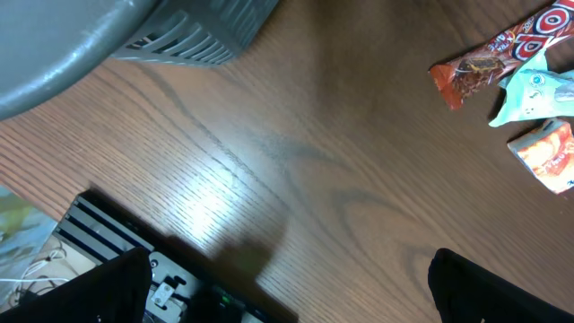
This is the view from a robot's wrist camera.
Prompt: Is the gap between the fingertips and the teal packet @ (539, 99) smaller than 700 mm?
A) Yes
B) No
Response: A

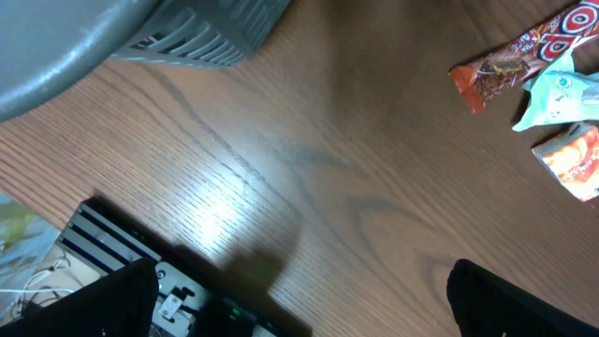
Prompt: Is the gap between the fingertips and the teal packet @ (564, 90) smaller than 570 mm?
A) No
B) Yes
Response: B

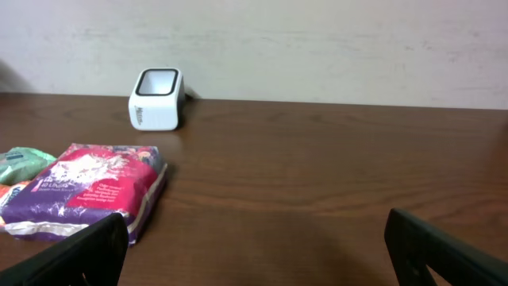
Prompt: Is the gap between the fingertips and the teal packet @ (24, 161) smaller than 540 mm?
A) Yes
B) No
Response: A

